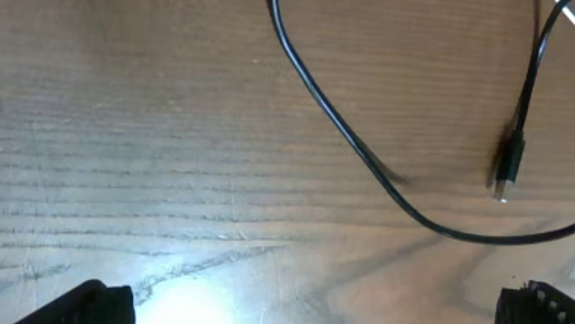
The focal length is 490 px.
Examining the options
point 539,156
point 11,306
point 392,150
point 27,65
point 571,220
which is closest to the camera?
point 27,65

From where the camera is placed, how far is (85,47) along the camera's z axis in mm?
221

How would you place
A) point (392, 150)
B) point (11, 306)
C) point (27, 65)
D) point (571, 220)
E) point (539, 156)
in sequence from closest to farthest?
point (27, 65) < point (11, 306) < point (392, 150) < point (539, 156) < point (571, 220)

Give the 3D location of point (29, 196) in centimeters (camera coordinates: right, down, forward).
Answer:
(-11.5, 1.5, 22.8)

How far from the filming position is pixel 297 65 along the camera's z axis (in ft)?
0.82

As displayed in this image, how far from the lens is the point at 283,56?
0.25 metres

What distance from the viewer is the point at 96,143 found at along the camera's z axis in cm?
23.2

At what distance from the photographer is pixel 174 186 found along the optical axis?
9.74 inches

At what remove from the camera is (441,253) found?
30.8 cm

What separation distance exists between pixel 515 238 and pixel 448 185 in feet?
0.23

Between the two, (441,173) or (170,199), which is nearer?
(170,199)

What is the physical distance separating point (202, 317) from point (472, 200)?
0.18 meters

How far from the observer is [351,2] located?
0.830ft

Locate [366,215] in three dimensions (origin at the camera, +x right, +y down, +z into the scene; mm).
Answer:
(47, 31, 285)

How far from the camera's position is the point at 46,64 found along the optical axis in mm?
218

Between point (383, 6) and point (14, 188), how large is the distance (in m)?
0.20

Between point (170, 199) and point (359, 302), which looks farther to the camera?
point (359, 302)

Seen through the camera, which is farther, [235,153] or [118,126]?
[235,153]

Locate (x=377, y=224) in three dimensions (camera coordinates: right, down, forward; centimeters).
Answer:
(5.3, 3.7, 28.9)

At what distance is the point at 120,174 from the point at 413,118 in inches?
6.33

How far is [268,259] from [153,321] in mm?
66

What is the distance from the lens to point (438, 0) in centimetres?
26.8

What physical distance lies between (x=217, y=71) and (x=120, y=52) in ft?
0.15
